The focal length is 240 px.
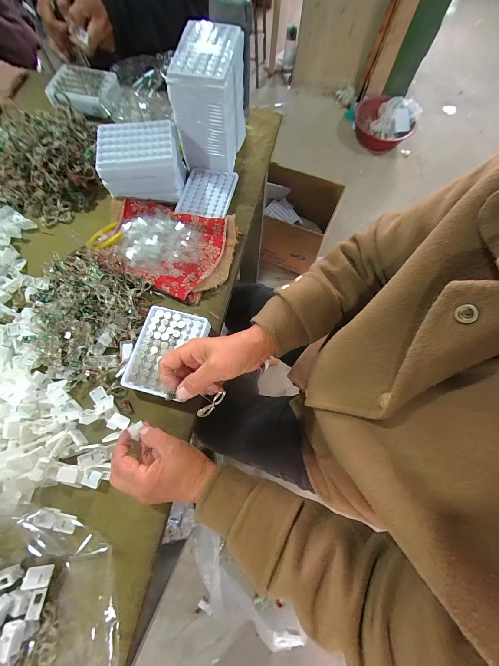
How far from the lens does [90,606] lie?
0.296 meters

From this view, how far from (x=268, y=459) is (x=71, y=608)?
31.4 cm

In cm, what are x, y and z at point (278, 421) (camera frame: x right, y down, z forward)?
(5.5, 16.9, 46.7)

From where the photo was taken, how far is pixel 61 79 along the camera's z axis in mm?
514

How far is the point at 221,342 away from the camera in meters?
0.292

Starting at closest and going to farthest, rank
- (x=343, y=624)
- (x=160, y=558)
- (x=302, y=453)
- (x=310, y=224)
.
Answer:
(x=343, y=624) < (x=302, y=453) < (x=160, y=558) < (x=310, y=224)

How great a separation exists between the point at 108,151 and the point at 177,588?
1279mm

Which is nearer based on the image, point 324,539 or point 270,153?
point 324,539

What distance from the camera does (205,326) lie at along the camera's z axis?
388mm

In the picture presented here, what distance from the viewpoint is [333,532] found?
0.861ft

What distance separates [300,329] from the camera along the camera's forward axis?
0.307 m

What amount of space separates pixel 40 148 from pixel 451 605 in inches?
28.43

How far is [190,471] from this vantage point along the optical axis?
0.951 ft

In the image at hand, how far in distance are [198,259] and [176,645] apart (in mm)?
1249

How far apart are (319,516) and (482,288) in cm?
28.1

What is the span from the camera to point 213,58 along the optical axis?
0.357 meters

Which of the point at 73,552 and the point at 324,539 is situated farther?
the point at 73,552

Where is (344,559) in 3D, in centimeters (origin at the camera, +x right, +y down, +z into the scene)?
(9.5, 22.5, 24.3)

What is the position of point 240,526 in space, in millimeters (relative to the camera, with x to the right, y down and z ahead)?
(-10, 208, 262)

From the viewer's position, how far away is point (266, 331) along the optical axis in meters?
0.294

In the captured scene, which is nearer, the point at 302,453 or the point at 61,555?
the point at 61,555

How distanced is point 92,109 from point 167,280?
17.52 inches

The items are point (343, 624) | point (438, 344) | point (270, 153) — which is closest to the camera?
point (438, 344)
